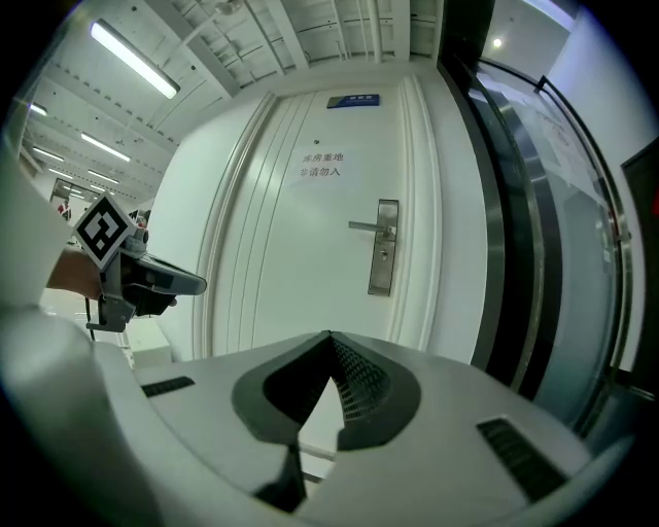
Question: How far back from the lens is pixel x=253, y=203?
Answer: 0.689 m

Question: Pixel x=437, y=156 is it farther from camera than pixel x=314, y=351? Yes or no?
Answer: yes

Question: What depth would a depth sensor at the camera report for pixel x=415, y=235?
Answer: 0.466 m

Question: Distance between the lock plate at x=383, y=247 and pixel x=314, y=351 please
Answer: 0.478 m

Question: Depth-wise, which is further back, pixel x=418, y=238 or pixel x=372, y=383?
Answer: pixel x=418, y=238

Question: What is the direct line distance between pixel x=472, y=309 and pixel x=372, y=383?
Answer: 0.552 m

